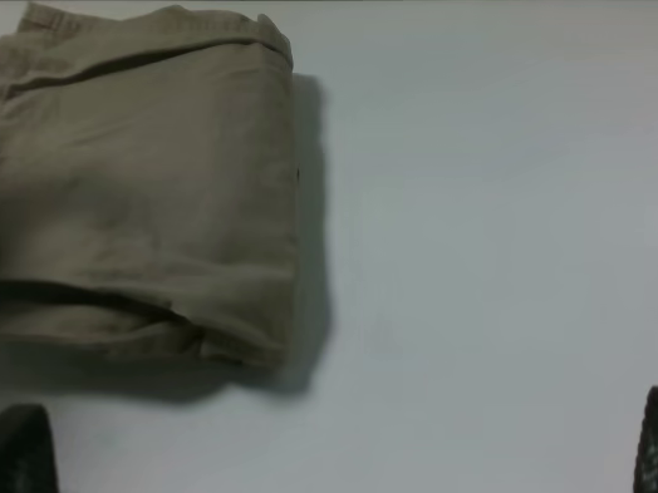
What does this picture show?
A folded piece of brownish fabric lies on a plain, pale surface, with dark gripper tips showing at the bottom corners.

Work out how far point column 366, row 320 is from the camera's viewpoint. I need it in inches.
17.8 in

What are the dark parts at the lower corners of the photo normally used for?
They look like gripper fingertips, which are used for grasping and picking things up.

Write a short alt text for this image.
Folded brown cloth on a smooth white surface.

